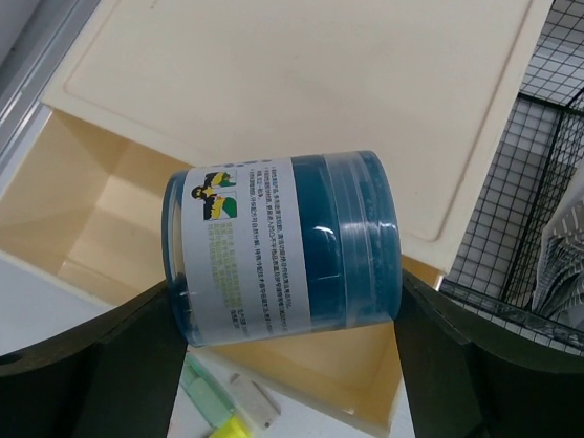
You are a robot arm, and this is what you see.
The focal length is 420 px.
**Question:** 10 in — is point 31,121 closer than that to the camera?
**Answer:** No

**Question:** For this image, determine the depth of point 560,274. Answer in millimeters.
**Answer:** 251 mm

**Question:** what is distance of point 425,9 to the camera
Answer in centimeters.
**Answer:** 21.2 cm

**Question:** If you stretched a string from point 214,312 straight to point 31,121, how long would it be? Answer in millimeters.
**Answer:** 502 mm

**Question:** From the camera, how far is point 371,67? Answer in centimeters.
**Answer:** 20.8 cm

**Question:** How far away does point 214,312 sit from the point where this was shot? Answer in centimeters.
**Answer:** 12.6 cm

